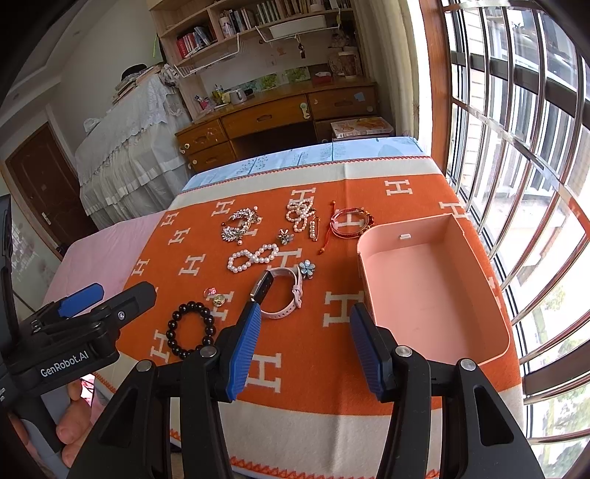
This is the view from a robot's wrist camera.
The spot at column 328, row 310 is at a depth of 25.3 cm.
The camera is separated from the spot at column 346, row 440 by 15.6 cm.
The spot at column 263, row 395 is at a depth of 20.3 cm.
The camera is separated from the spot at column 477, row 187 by 60.6 cm.
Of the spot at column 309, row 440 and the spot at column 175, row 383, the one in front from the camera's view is the spot at column 175, row 383.
